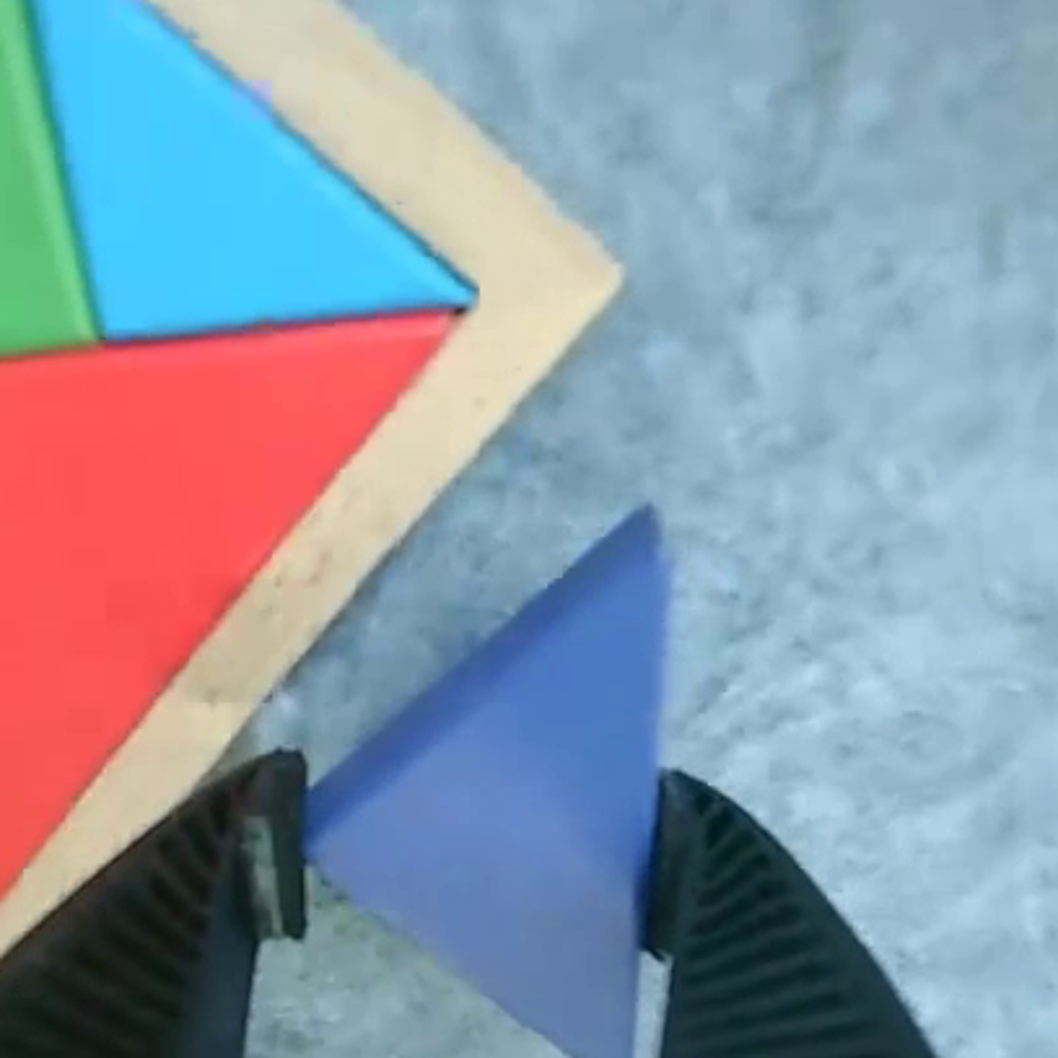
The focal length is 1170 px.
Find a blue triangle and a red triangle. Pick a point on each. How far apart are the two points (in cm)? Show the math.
Blue triangle: at (491, 823), depth: about 11.7 cm
Red triangle: at (29, 532), depth: about 12.1 cm
Offset across the image: about 5.6 cm
Depth offset = 12.1 - 11.7 = 0.4 cm
Total distance = sqrt(offset across the image^2 + depth offset^2) = sqrt(5.6^2 + 0.4^2) = 5.6 cm
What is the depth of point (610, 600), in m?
0.11
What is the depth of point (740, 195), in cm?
11.4
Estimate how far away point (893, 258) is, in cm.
11.7
